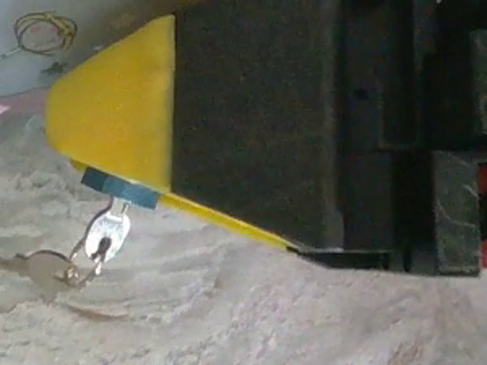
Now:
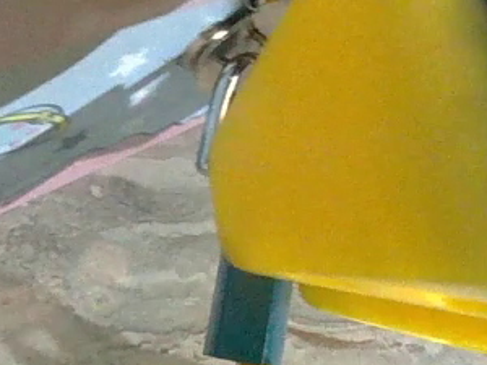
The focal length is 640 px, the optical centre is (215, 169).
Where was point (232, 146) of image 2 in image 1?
moved
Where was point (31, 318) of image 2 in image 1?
out of view
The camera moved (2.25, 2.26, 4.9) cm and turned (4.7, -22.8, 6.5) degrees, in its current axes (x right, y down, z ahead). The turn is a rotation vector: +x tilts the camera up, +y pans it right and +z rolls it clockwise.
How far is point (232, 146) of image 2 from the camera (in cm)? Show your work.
Same point in image 1: it moved, so can't triangulate
Estimated depth ≈ 6.5 cm
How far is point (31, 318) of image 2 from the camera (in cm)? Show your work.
Same point in image 1: out of view, so can't triangulate
Estimated depth ≈ 11.4 cm
